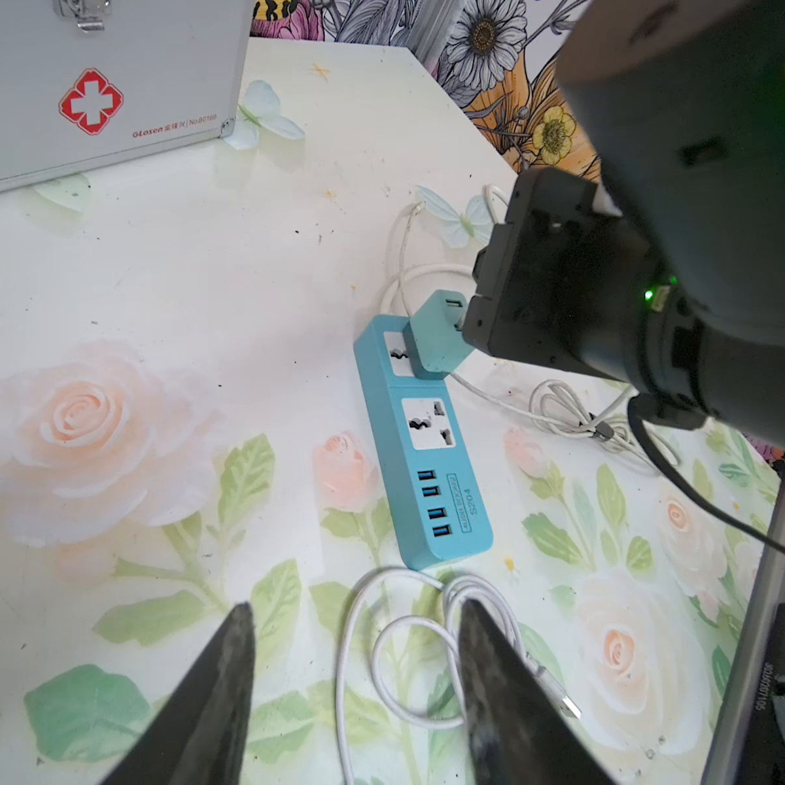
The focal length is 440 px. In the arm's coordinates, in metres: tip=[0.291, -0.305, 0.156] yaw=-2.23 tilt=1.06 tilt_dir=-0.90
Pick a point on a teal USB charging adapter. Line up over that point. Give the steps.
Teal USB charging adapter: pixel (433, 332)
Spot straight below the gripper: (239, 649)
Error right in the image ≈ 0.091 m
Error up in the image ≈ 0.167 m
Image right, in the arm's axes = (cos(yaw), sin(yaw)) = (cos(-2.23), sin(-2.23)) = (-0.612, -0.790)
Image up, in the arm's axes = (-sin(yaw), cos(yaw)) = (0.790, -0.612)
Move = error right * image right + error up * image up = 0.091 * (-0.612, -0.790) + 0.167 * (0.790, -0.612) = (0.076, -0.174) m
Target = tip + move = (0.291, -0.305) + (0.076, -0.174) = (0.367, -0.479) m
Length of the move = sqrt(0.076^2 + (-0.174)^2) = 0.190 m
Lined up before the move (within 0.02 m)? 0.190 >= 0.02, so no
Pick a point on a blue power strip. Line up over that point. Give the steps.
Blue power strip: pixel (394, 436)
Spot straight below the gripper: (239, 649)
Error right in the image ≈ 0.080 m
Error up in the image ≈ 0.112 m
Image right, in the arm's axes = (cos(yaw), sin(yaw)) = (cos(-2.23), sin(-2.23)) = (-0.612, -0.790)
Image up, in the arm's axes = (-sin(yaw), cos(yaw)) = (0.790, -0.612)
Move = error right * image right + error up * image up = 0.080 * (-0.612, -0.790) + 0.112 * (0.790, -0.612) = (0.040, -0.132) m
Target = tip + move = (0.291, -0.305) + (0.040, -0.132) = (0.331, -0.437) m
Length of the move = sqrt(0.040^2 + (-0.132)^2) = 0.138 m
Lined up before the move (within 0.02 m)? 0.138 >= 0.02, so no
